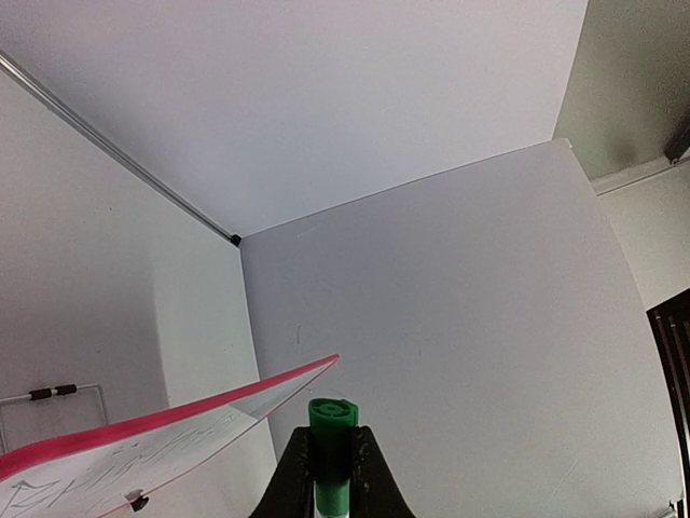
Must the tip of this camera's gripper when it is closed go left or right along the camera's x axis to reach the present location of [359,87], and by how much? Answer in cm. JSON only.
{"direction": "right", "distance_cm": 4.2}

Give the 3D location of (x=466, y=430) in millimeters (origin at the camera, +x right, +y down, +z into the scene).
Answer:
(289, 394, 716)

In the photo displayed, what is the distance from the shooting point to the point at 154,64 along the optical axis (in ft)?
1.498

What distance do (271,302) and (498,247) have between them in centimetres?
59.1

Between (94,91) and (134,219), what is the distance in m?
0.228

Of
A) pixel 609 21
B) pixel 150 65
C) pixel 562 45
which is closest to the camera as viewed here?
pixel 150 65

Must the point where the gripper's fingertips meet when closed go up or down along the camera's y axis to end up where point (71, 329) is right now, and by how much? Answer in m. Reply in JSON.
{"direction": "down", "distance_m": 0.044}

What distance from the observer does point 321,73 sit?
57.0 cm

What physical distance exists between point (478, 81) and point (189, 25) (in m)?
0.544

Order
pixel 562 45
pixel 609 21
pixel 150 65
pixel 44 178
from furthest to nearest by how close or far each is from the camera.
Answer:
pixel 609 21 → pixel 562 45 → pixel 150 65 → pixel 44 178

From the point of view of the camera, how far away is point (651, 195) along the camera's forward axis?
1247 millimetres

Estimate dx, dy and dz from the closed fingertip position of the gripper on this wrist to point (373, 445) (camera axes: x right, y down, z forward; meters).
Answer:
(0.009, -0.005, -0.013)

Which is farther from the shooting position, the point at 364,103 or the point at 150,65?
the point at 364,103

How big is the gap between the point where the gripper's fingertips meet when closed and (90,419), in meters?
0.418

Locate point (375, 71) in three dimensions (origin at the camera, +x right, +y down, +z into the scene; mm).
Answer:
(69, -315, 586)

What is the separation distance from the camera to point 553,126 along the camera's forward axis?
0.834 meters

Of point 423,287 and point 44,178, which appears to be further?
point 423,287

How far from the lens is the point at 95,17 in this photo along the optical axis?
35.0 centimetres

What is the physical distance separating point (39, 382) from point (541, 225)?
1.020m

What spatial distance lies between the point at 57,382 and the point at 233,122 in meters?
0.505

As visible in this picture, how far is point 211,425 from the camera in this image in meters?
0.206

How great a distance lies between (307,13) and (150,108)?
300mm

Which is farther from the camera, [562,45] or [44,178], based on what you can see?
[562,45]

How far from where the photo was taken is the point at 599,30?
64.7cm

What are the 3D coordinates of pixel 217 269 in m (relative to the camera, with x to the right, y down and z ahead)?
(-0.273, 0.038, 0.814)

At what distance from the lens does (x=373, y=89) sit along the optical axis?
0.624 m

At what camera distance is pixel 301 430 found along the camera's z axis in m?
0.087
